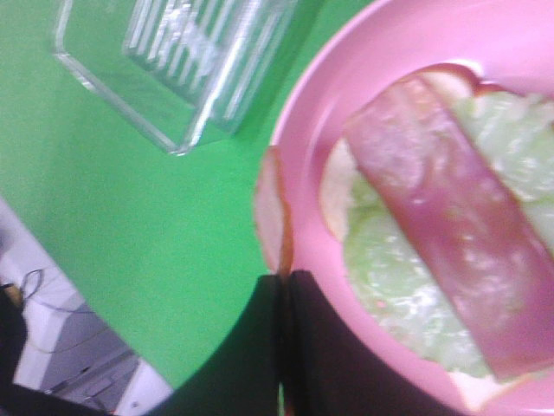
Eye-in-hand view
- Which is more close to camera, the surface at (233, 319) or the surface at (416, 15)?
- The surface at (416, 15).
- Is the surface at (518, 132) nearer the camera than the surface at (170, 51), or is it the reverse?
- The surface at (518, 132).
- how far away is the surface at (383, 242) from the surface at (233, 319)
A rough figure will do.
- 137 mm.
